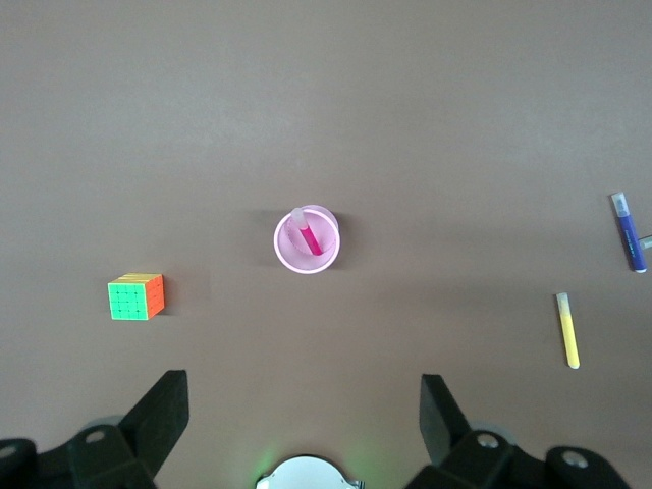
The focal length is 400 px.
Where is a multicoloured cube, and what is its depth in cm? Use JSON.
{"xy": [137, 300], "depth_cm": 60.5}
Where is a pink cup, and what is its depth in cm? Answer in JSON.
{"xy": [292, 252], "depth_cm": 59.7}
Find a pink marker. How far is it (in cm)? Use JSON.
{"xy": [297, 213], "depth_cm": 53.1}
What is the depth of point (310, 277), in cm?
64.4
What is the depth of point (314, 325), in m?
0.660
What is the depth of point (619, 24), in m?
0.549
